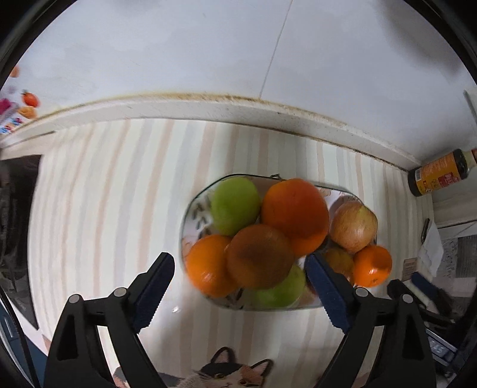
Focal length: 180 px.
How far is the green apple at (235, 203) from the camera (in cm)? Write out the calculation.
Real size: about 5.3 cm
Edges: (212, 217), (257, 191)
Apparent size = sqrt((257 - 212)^2 + (217 - 191)^2) = 52 px
Depth = focal length * real size / apparent size = 180 * 5.3 / 52 = 18.3 cm
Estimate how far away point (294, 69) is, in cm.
16.3
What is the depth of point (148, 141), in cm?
24.0
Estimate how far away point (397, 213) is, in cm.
27.2
